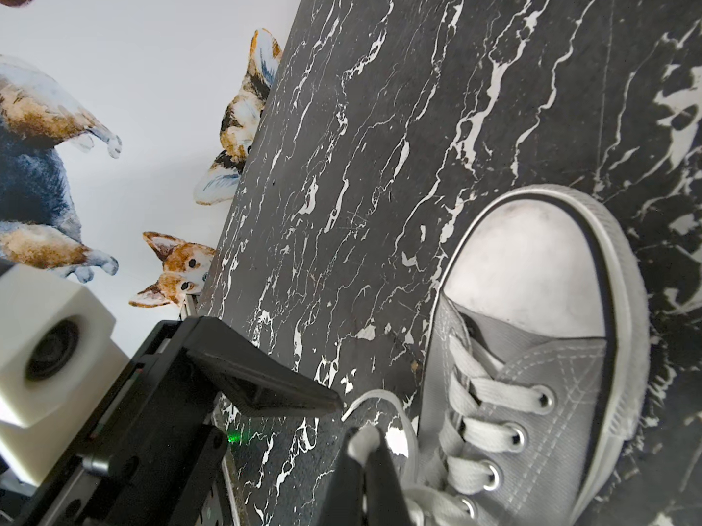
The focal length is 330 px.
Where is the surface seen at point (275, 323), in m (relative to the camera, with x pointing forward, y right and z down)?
(0.369, -0.083, 0.062)

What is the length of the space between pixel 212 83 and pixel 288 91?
16.8cm

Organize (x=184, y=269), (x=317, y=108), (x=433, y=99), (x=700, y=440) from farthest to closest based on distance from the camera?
(x=184, y=269) → (x=317, y=108) → (x=433, y=99) → (x=700, y=440)

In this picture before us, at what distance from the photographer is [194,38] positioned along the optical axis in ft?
1.649

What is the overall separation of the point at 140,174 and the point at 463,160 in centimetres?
53.5

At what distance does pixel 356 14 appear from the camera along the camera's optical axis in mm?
344

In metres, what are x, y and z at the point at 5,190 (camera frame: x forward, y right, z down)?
(0.476, -0.478, -0.095)

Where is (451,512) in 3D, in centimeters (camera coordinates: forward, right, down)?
(12.1, 3.7, 8.5)

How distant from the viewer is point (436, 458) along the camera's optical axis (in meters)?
0.137

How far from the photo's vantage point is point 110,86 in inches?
18.92

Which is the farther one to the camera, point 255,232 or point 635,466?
point 255,232

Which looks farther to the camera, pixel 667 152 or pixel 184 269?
pixel 184 269

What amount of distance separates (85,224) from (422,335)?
1.888 ft

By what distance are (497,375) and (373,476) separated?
75 millimetres

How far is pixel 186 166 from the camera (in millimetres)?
572

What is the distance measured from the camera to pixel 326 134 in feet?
1.157

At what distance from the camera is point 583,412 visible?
11.1 cm

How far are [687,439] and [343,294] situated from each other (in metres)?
0.214

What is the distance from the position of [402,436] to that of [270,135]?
41.2 centimetres

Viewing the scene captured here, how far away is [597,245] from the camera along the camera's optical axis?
0.114 m

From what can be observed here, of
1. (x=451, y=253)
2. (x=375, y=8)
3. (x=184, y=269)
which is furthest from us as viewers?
(x=184, y=269)

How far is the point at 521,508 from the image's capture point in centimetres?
11.4

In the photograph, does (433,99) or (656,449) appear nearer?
(656,449)
